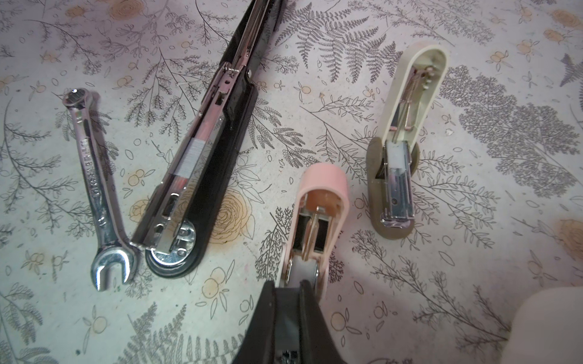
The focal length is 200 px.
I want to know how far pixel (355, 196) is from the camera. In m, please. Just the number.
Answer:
0.153
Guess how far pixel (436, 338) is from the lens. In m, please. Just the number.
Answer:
0.121
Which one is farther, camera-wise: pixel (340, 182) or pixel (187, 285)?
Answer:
pixel (187, 285)
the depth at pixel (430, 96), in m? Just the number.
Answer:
0.123
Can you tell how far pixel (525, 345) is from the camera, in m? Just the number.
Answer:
0.119
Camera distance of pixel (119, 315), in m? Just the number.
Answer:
0.125
